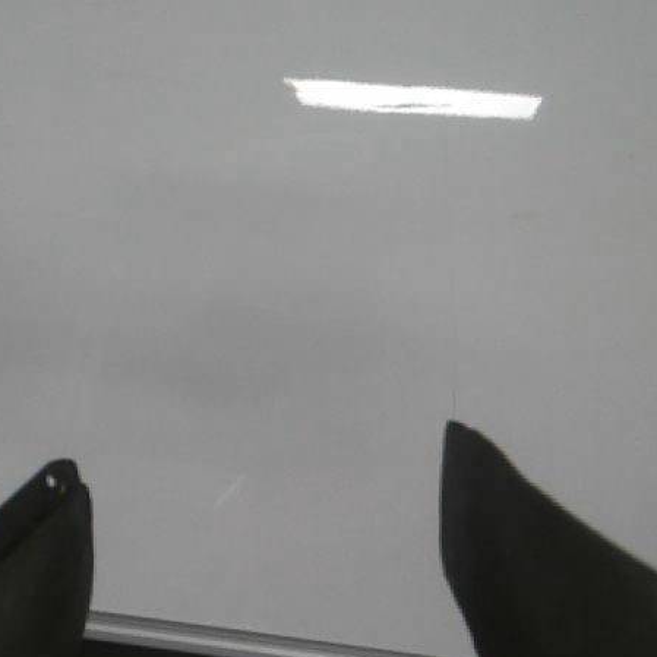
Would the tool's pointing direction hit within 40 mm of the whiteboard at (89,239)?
no
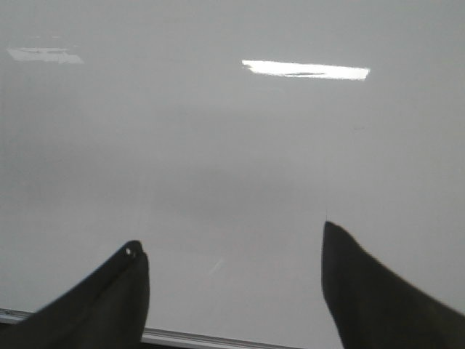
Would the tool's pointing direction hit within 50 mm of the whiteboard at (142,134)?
no
